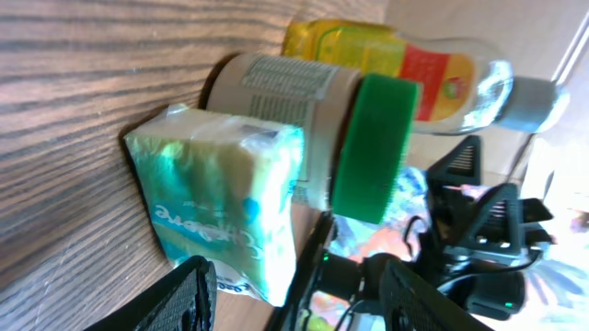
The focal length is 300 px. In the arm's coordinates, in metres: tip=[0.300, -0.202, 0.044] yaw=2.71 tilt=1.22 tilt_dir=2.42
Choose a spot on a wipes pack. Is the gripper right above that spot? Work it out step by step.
Wipes pack: at (217, 160)
Where the gripper would land: (232, 250)
Gap right in the picture ≈ 0.009 m, ignoring height (the point only appears left of the landing spot because of the viewpoint)
Gap up in the picture ≈ 0.031 m
Picture right, in the arm's axes = (cos(yaw), sin(yaw)) = (cos(2.71), sin(2.71)) = (-0.908, 0.418)
Picture up, in the arm's axes = (-sin(yaw), cos(yaw)) = (-0.418, -0.908)
Move = gap right × picture right + gap up × picture up = 0.009 × (-0.908, 0.418) + 0.031 × (-0.418, -0.908) = (-0.021, -0.024) m
Goal = tip + move = (0.300, -0.202) + (-0.021, -0.024) = (0.279, -0.226) m
Length of the move = √((-0.021)² + (-0.024)²) = 0.032 m
Lined up (within 0.02 m)? 0.032 ≥ 0.02, so no
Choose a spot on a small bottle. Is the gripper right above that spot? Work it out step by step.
Small bottle: at (461, 68)
Where the gripper would land: (232, 250)
Gap right in the picture ≈ 0.140 m
Gap up in the picture ≈ 0.019 m
Picture right, in the arm's axes = (cos(yaw), sin(yaw)) = (cos(2.71), sin(2.71)) = (-0.908, 0.418)
Picture up, in the arm's axes = (-sin(yaw), cos(yaw)) = (-0.418, -0.908)
Move = gap right × picture right + gap up × picture up = 0.140 × (-0.908, 0.418) + 0.019 × (-0.418, -0.908) = (-0.135, 0.041) m
Goal = tip + move = (0.300, -0.202) + (-0.135, 0.041) = (0.165, -0.161) m
Length of the move = √((-0.135)² + 0.041²) = 0.141 m
Lined up (within 0.02 m)? 0.141 ≥ 0.02, so no
